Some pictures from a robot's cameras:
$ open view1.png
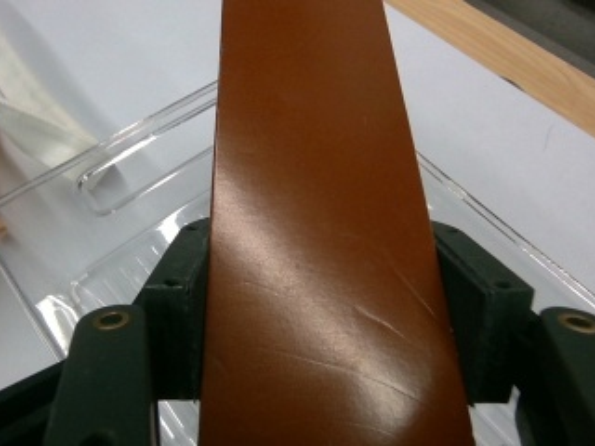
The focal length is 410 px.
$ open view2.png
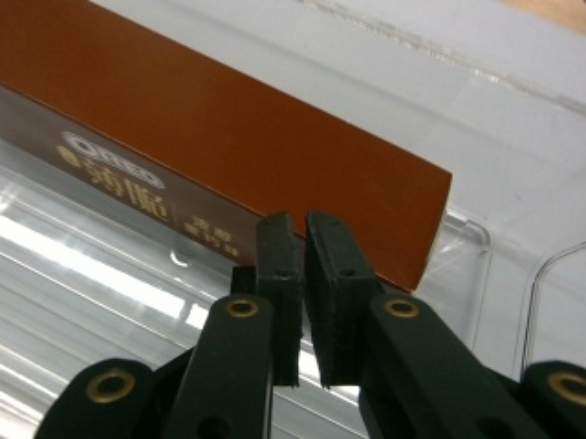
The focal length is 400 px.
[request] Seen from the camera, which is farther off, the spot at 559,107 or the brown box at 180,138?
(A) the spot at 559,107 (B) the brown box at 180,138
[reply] (A)
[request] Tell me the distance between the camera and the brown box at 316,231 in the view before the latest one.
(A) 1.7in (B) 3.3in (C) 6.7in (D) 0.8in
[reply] (B)
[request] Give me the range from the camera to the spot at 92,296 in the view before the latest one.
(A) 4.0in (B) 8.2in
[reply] (B)
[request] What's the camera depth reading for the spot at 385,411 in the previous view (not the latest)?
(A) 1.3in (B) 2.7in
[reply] (B)
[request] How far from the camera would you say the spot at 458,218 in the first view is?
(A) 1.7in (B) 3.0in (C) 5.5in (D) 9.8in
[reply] (D)
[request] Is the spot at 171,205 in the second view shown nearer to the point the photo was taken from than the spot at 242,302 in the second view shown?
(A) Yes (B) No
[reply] (B)
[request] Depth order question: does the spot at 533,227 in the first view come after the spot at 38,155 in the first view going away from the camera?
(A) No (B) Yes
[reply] (B)
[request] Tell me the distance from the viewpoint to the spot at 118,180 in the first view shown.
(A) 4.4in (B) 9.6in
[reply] (B)
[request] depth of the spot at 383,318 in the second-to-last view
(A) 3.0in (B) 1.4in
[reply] (A)
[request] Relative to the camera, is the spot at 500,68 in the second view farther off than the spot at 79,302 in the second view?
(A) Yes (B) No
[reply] (A)
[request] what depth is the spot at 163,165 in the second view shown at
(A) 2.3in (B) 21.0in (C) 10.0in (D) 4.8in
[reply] (D)
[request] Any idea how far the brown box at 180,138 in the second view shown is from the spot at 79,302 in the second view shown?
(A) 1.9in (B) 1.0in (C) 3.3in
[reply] (C)
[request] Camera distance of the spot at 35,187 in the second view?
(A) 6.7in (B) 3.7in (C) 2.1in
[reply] (A)
